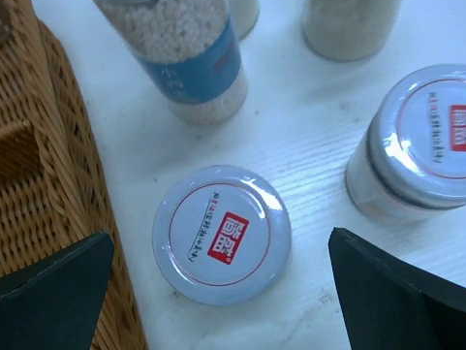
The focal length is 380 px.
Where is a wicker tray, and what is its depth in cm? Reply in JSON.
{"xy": [14, 191], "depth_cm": 28.1}
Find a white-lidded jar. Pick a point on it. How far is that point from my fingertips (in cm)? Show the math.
Where the fingertips would meet: pixel (219, 240), depth ≈ 14.9 cm
White-lidded jar: pixel (447, 141), depth ≈ 15.6 cm
Ahead = object depth - fingertip depth = 15.6 - 14.9 = 0.7 cm
Right of the fingertips ≈ 9.4 cm
Down from the fingertips ≈ -4.0 cm
Distance = √(ahead² + right² + down²) = √(0.7² + 9.4² + (-4.0)²) = 10.2 cm
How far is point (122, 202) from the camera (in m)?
0.275
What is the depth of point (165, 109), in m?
0.286
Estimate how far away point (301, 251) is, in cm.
25.1
